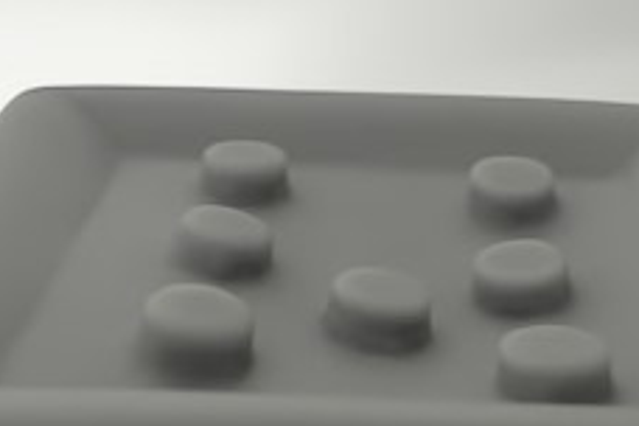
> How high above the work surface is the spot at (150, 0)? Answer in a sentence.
Measured up from the work surface, the spot at (150, 0) is at 0.0 inches.
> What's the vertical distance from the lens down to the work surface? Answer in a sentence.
The camera is 8.9 inches above the work surface.
